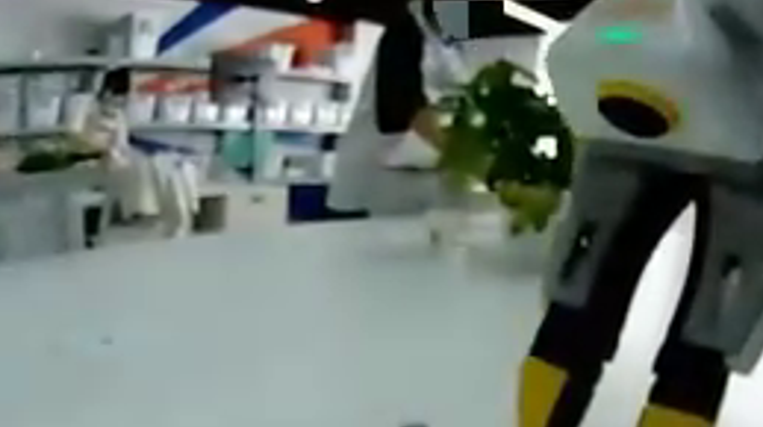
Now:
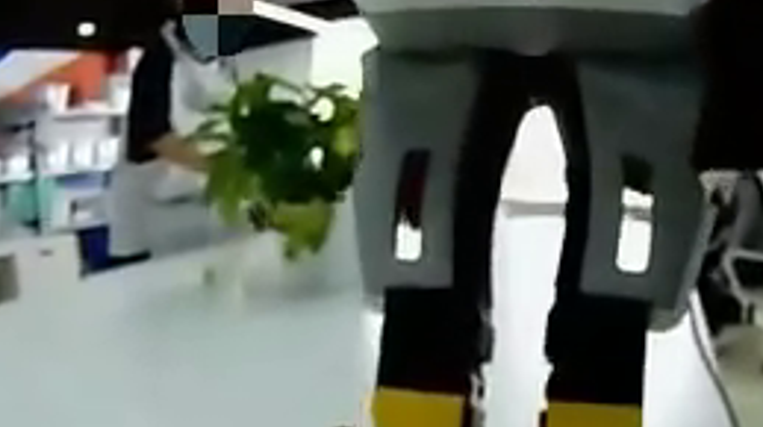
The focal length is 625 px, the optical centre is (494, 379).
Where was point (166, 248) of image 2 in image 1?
[385, 210]
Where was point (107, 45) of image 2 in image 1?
[334, 15]
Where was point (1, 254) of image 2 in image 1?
[212, 193]
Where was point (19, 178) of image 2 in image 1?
[236, 126]
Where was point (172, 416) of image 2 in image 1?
[393, 350]
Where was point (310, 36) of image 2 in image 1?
[541, 34]
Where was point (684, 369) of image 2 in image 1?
out of view
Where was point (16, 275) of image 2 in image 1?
[224, 214]
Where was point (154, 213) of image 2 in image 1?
[380, 177]
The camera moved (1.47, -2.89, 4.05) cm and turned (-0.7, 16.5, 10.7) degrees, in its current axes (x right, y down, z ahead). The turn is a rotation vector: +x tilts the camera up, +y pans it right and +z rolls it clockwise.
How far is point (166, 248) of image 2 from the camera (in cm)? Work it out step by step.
Match in image 1: (385, 210)
Lens distortion: too large to triangulate
Depth by eye ≈ 140.1 cm
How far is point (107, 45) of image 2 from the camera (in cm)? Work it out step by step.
Match in image 1: (334, 15)
Lens distortion: too large to triangulate
Depth by eye ≈ 388.9 cm
